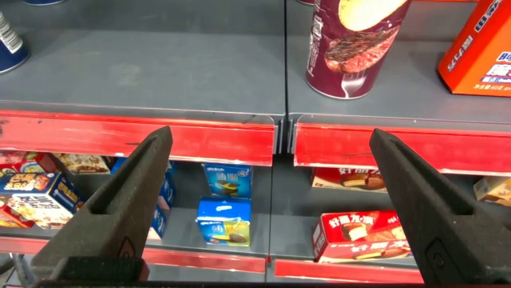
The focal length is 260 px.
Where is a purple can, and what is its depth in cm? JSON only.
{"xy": [355, 24], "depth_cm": 18.7}
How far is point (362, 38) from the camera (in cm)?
19.3
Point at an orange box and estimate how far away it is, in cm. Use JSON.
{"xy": [474, 66], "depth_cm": 21.5}
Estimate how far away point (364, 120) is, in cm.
22.3
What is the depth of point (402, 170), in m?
0.097
